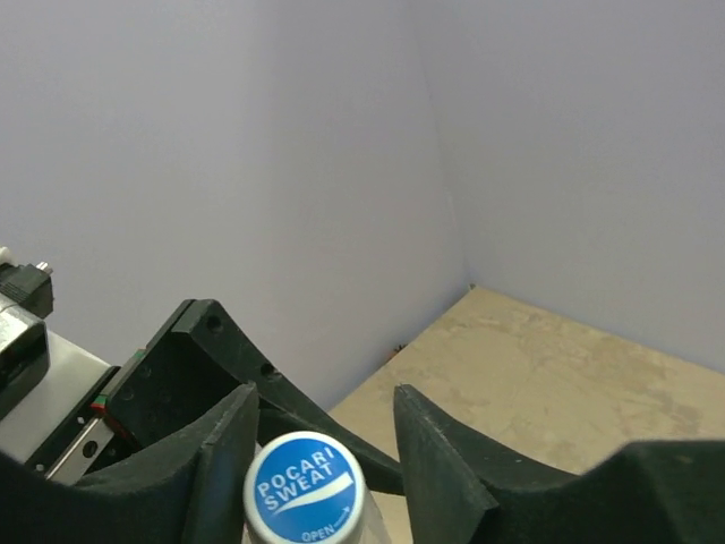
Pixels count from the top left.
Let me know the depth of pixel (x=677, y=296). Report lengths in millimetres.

697 mm

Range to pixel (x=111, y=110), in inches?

22.1 in

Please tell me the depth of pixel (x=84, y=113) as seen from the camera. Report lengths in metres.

0.545 m

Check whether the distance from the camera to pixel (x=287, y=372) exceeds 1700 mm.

nope

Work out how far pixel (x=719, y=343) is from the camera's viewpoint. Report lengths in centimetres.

68.8 cm

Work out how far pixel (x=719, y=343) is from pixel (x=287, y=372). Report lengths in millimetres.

629 mm

